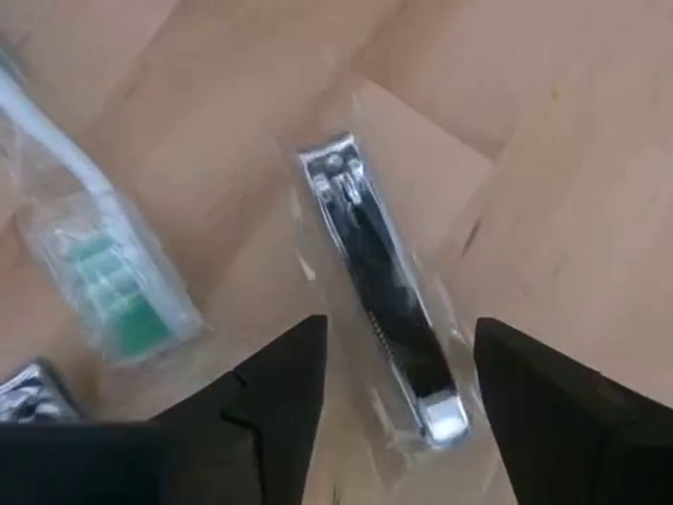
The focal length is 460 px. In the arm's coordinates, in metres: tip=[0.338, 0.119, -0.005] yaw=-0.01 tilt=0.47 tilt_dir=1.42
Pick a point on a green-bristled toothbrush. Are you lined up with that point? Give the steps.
Green-bristled toothbrush: at (93, 239)
Where the gripper would land: (409, 331)
Offset right in the picture ≈ -0.074 m
Offset up in the picture ≈ 0.021 m
Picture right, in the arm's axes = (cos(yaw), sin(yaw)) = (cos(-0.01), sin(-0.01)) = (1.000, -0.010)
Picture up, in the arm's axes = (-sin(yaw), cos(yaw)) = (0.010, 1.000)
Move = offset right × picture right + offset up × picture up = -0.074 × (1.000, -0.010) + 0.021 × (0.010, 1.000) = (-0.074, 0.022) m
Target = tip + move = (0.338, 0.119) + (-0.074, 0.022) = (0.264, 0.141) m
Length of the move = √((-0.074)² + 0.022²) = 0.077 m
Lined up (within 0.02 m)? 0.077 ≥ 0.02, so no
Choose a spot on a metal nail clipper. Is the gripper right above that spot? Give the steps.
Metal nail clipper: at (379, 300)
Where the gripper would land: (409, 331)
Offset right in the picture ≈ -0.008 m
Offset up in the picture ≈ 0.008 m
Picture right, in the arm's axes = (cos(yaw), sin(yaw)) = (cos(-0.01), sin(-0.01)) = (1.000, -0.010)
Picture up, in the arm's axes = (-sin(yaw), cos(yaw)) = (0.010, 1.000)
Move = offset right × picture right + offset up × picture up = -0.008 × (1.000, -0.010) + 0.008 × (0.010, 1.000) = (-0.008, 0.008) m
Target = tip + move = (0.338, 0.119) + (-0.008, 0.008) = (0.330, 0.127) m
Length of the move = √((-0.008)² + 0.008²) = 0.011 m
Lined up (within 0.02 m)? 0.011 < 0.02, so yes
